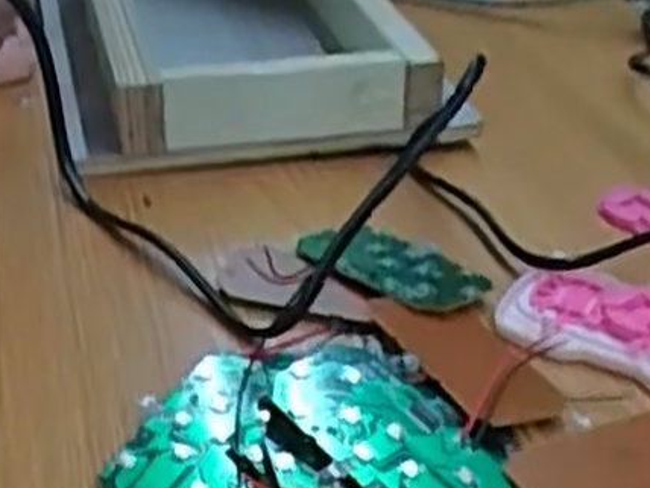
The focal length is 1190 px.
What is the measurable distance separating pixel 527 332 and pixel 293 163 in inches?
6.29

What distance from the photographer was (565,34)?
70.0 cm

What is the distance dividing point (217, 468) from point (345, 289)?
0.10 metres

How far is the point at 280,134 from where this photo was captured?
510mm

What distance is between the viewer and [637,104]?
0.62 m

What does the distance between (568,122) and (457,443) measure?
1.168 feet

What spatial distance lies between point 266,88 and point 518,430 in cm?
20.5

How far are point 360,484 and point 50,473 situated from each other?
0.09 meters

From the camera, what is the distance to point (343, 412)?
0.34m

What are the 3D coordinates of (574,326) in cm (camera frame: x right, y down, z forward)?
(8.5, 2.8, 40.0)

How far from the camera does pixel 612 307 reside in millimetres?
408

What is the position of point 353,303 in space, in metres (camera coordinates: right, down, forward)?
(0.010, 0.021, 0.418)

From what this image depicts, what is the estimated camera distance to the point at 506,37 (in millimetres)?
711

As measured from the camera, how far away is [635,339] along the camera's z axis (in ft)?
1.29

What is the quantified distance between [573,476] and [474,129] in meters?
0.23

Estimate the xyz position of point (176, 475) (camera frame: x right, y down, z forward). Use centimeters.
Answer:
(-4.1, 6.4, 33.2)

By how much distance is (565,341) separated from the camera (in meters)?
0.39

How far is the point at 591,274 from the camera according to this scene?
1.416 feet
